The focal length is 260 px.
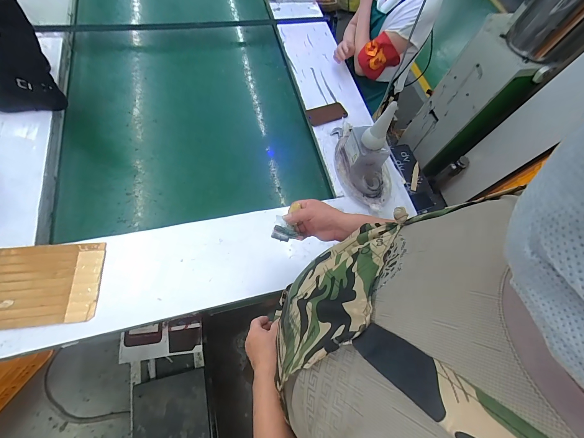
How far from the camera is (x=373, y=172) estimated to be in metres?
0.838

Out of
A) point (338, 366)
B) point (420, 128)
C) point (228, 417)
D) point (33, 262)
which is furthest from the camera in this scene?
point (420, 128)

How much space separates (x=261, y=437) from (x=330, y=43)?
1.350 m

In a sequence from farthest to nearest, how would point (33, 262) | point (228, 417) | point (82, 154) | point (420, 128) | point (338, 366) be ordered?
point (420, 128) > point (228, 417) > point (82, 154) > point (33, 262) > point (338, 366)

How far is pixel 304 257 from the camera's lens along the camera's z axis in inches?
28.89

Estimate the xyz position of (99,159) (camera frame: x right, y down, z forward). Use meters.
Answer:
(-0.655, -0.203, 0.868)

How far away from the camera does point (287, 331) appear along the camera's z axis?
1.179ft

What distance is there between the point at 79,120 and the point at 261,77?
69.9cm

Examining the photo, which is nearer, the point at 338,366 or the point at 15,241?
the point at 338,366

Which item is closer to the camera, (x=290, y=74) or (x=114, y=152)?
(x=114, y=152)

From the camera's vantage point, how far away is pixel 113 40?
1.118 meters

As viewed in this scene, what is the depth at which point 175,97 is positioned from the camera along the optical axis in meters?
1.020

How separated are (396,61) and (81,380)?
6.478 feet

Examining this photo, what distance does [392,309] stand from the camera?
0.209 m

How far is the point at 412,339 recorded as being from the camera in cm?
17.9

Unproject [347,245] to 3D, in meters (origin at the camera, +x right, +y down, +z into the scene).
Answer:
(0.083, 0.040, 0.385)

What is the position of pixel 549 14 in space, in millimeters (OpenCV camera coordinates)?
(1070, -850, 1064)

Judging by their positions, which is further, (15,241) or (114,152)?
(114,152)

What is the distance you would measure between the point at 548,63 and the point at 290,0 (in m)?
1.250

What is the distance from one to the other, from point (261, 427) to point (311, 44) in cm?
132.4

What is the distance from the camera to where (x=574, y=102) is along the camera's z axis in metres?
1.168

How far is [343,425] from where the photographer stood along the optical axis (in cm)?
18.8

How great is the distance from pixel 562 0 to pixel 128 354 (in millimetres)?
2202
